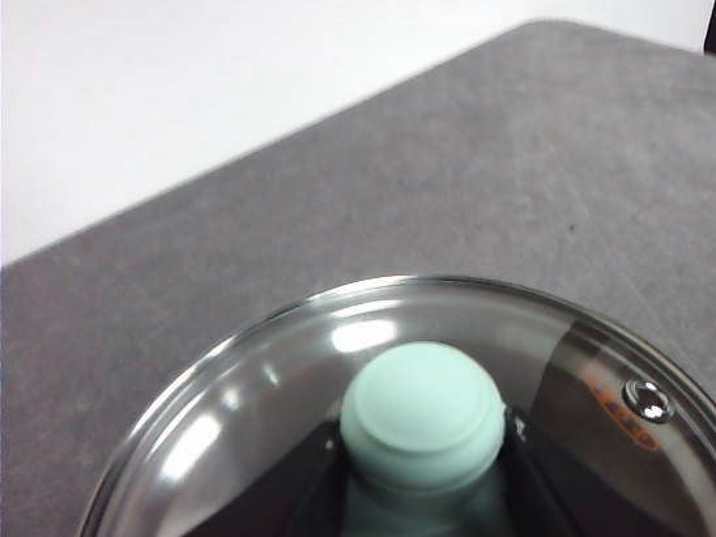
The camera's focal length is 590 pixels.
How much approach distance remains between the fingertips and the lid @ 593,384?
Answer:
51 millimetres more.
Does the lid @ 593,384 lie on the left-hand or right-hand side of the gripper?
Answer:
Right, no doubt.
